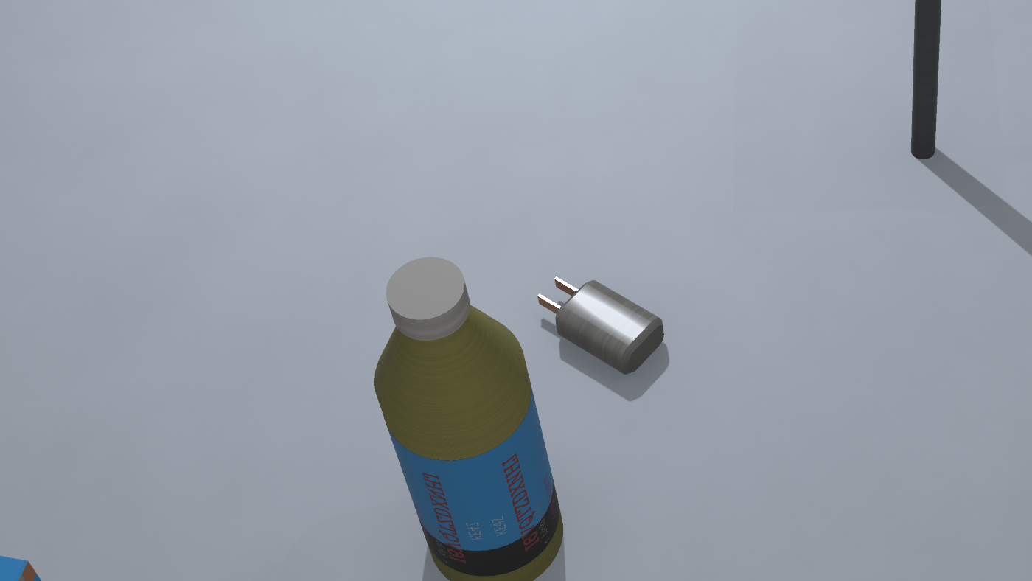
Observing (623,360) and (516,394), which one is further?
(623,360)

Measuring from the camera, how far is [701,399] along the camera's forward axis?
2.878ft

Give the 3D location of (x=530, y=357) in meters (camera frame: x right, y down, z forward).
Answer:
(0.007, 0.032, 0.906)

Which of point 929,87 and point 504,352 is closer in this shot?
point 504,352

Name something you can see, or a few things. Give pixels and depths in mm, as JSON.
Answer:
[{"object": "charger", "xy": [606, 325], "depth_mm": 887}]

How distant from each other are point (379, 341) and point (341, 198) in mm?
99

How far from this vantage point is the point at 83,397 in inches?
36.63

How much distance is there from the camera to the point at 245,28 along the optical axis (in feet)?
3.549

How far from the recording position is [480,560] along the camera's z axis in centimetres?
80.7

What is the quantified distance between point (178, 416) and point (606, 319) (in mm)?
212

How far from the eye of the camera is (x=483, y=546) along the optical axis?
0.798m

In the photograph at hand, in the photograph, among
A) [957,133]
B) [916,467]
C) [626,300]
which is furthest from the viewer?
[957,133]

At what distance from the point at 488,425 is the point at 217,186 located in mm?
326

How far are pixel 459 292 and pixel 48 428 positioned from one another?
0.304m

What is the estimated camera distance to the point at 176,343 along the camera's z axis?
3.094ft

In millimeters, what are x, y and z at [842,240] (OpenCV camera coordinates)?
(159, -24, 924)

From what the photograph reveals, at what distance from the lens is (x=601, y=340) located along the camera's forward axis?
2.899 ft

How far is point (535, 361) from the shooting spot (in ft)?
2.967
